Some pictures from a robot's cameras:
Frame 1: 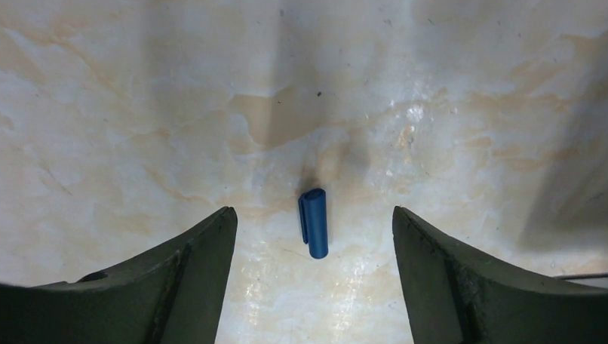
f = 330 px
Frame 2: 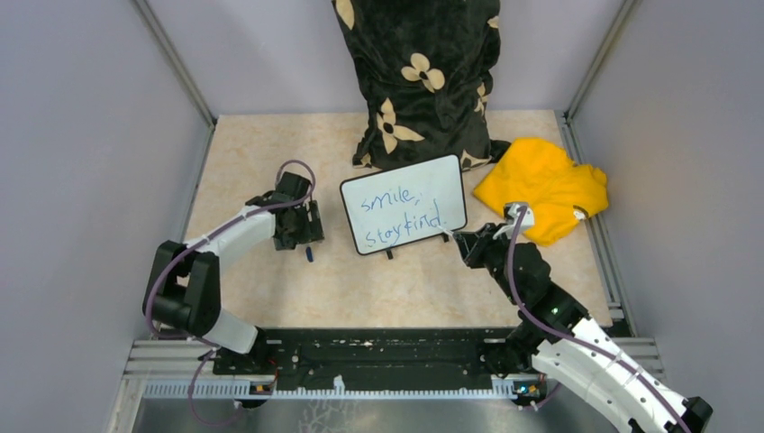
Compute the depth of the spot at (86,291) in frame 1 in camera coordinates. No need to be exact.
2 inches

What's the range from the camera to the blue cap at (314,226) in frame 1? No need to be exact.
7 inches

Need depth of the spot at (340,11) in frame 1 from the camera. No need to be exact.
5 inches

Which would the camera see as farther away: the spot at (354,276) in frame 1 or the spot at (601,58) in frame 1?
the spot at (354,276) in frame 1

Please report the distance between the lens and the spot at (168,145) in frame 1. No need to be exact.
6 inches

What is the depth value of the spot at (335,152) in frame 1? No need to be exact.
6 inches

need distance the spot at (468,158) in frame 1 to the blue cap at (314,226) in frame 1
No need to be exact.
3 inches

